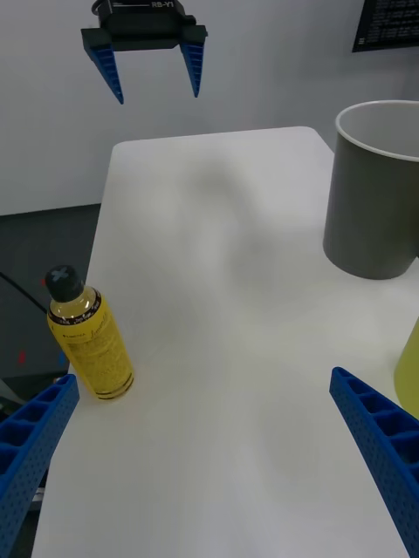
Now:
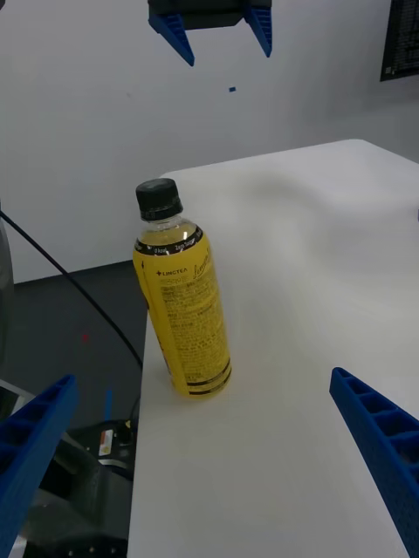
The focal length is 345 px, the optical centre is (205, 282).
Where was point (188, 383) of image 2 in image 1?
[96, 392]
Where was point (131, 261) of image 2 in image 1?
[93, 206]
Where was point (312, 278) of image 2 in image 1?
[218, 296]
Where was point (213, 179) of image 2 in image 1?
[163, 160]
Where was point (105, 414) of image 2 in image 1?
[60, 358]
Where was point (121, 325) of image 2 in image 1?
[79, 273]
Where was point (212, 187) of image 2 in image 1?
[160, 171]
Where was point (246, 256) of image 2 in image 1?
[171, 265]
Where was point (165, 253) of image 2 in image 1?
[68, 324]
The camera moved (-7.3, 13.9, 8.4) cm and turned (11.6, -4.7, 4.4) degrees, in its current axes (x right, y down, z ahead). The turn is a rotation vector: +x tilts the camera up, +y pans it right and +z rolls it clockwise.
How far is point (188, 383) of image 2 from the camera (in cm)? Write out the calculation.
Same point in image 1: (96, 392)
Lens distortion: small
Without the rotation = (96, 392) rotated by (-11.6, 4.7, -4.4) degrees = (130, 480)
Parallax in y = 480 − 383 = 97 px
Pixels from centre = 480 − 282 = 198 px
Depth = (focal length × move down − pixels from centre × move ahead) / parallax = (345 × 13.9 − 198 × 8.4) / 97 = (4795.5 − 1663.2) / 97 = 3132.3 / 97 = 32.3 cm
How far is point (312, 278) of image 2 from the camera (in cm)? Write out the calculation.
Same point in image 1: (218, 296)
Lens distortion: small
Without the rotation = (218, 296) rotated by (-11.6, 4.7, -4.4) degrees = (251, 366)
Parallax in y = 366 − 278 = 88 px
Pixels from centre = 366 − 282 = 84 px
Depth = (focal length × move down − pixels from centre × move ahead) / parallax = (345 × 13.9 − 84 × 8.4) / 88 = (4795.5 − 705.6) / 88 = 4089.9 / 88 = 46.5 cm
